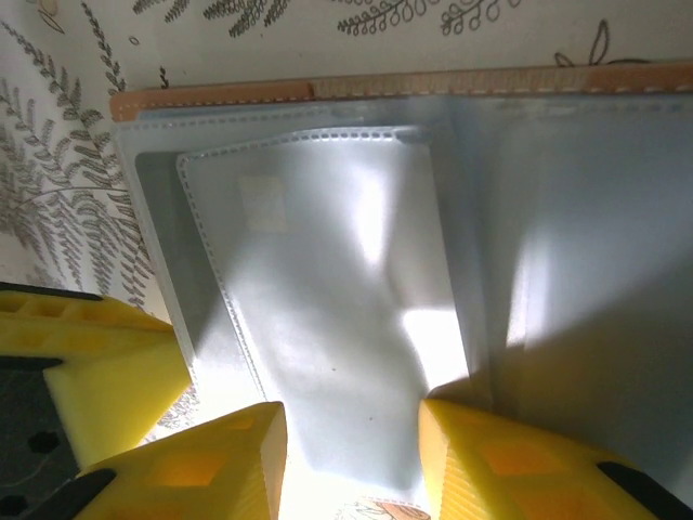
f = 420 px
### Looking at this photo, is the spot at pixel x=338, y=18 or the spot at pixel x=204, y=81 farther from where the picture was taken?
spot at pixel x=204, y=81

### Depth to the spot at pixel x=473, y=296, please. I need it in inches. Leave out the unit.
3

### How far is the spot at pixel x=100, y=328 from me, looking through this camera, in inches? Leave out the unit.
5

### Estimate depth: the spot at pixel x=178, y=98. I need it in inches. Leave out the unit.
4

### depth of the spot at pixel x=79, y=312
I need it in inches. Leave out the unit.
5

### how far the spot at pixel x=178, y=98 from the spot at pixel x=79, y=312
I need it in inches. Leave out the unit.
3

